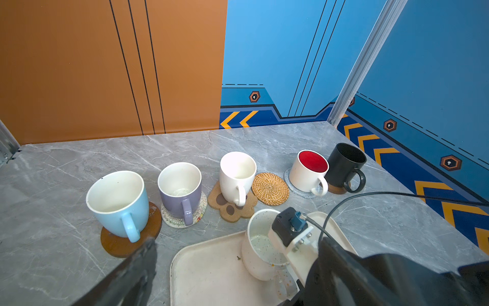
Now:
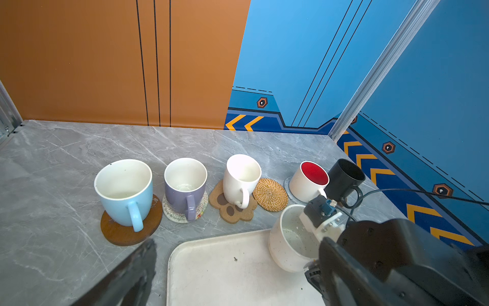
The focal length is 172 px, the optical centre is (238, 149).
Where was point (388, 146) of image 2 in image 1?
[389, 124]
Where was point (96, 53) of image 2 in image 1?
[81, 70]
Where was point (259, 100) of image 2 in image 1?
[251, 95]
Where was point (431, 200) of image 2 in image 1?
[440, 174]
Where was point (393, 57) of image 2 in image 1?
[385, 30]
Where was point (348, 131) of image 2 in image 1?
[347, 114]
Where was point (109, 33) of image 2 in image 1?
[90, 48]
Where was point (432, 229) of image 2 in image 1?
[443, 203]
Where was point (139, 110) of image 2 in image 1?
[132, 121]
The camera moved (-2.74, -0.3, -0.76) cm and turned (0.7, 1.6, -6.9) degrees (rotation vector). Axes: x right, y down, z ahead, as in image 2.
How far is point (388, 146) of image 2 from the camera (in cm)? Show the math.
In image 1: (389, 124)
Lens distortion: small
Without the rotation = (389, 124) rotated by (-0.7, -1.6, 6.9) degrees = (382, 144)
Parallax in x = 382 - 388 = -6 px, too small to triangulate
Depth by eye ~ 68.5 cm
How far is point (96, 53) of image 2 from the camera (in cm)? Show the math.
In image 1: (81, 70)
Lens distortion: small, but non-square pixels can throw off triangulation
Depth by eye ~ 44.6 cm
